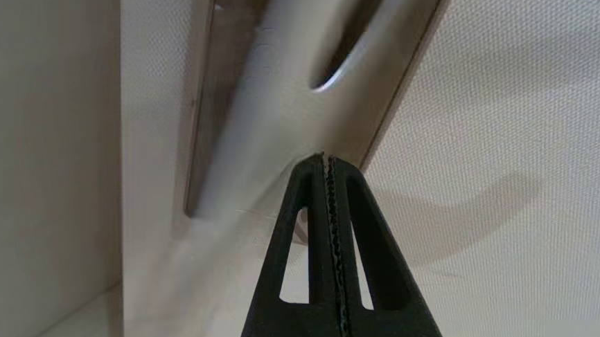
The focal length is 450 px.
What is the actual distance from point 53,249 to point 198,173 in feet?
2.575

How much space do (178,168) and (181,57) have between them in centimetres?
4.8

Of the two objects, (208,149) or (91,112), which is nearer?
(208,149)

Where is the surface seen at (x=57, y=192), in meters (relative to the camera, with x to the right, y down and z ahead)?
(-0.419, 0.041, 0.753)

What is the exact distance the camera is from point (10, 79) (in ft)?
1.922

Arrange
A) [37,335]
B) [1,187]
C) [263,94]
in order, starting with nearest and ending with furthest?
[263,94], [1,187], [37,335]

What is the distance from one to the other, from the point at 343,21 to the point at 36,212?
0.773 meters

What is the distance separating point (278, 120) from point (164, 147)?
0.162 feet

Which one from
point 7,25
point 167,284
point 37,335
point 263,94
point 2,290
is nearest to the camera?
point 263,94

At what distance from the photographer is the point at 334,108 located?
150mm

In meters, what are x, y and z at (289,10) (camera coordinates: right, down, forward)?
(-0.003, -0.044, 0.126)

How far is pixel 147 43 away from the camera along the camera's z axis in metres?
0.143

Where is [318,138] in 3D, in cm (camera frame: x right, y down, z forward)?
(0.6, -1.0, 15.6)

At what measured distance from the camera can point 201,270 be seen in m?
0.221

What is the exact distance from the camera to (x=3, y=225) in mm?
697

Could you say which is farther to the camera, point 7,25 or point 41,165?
point 41,165

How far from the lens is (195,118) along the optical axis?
157 millimetres

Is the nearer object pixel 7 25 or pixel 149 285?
pixel 149 285

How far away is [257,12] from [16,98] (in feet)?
2.013

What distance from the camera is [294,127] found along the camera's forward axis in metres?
0.152

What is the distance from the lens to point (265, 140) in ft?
0.510

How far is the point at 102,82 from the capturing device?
71.0 centimetres

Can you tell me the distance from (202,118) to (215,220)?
5.2 centimetres
